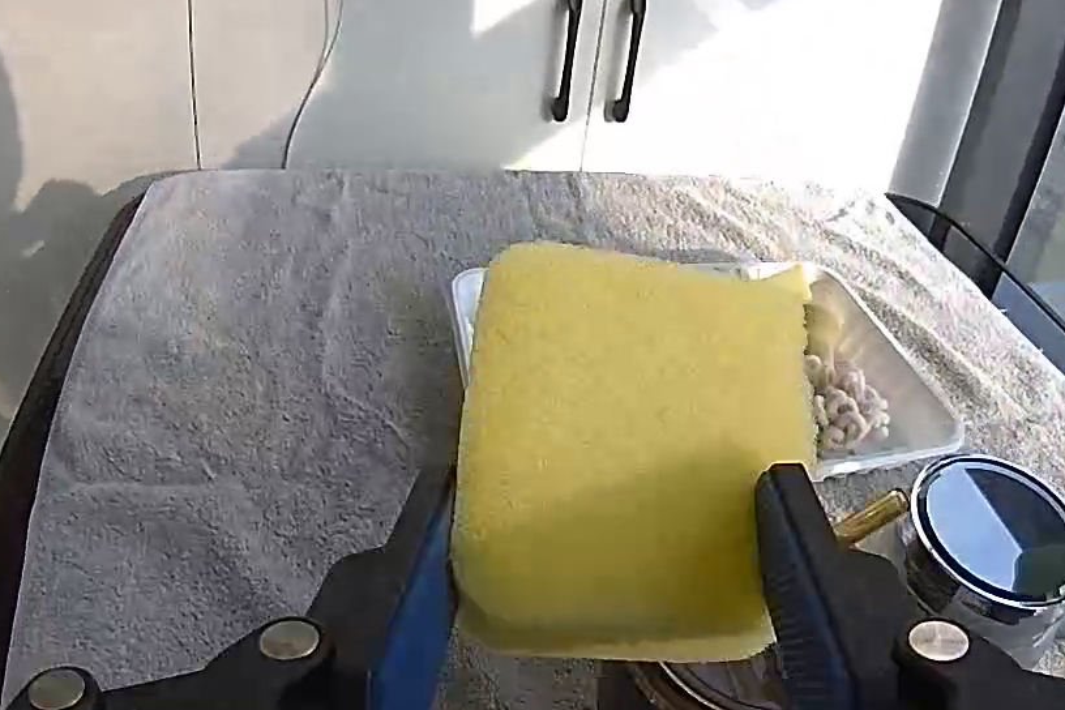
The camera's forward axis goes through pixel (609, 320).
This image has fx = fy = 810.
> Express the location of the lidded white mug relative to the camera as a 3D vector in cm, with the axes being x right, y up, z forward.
13.4, -9.4, 23.7
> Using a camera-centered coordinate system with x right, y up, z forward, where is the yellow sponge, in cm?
0.3, -2.4, 12.0
